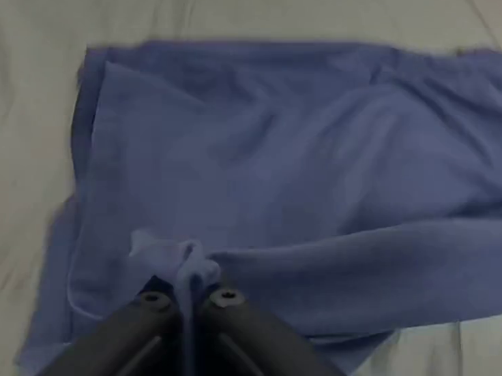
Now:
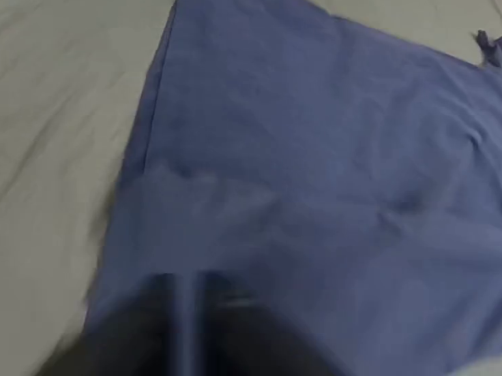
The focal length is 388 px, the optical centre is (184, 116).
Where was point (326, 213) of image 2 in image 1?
out of view
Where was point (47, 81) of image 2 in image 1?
out of view
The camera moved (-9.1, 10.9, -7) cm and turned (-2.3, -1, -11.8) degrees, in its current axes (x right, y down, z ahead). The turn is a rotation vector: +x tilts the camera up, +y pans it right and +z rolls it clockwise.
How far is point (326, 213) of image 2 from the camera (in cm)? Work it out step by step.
Same point in image 1: out of view, so can't triangulate
Estimated depth: about 24.5 cm
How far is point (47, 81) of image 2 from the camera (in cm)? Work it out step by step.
Same point in image 1: out of view, so can't triangulate
Estimated depth: about 26.3 cm
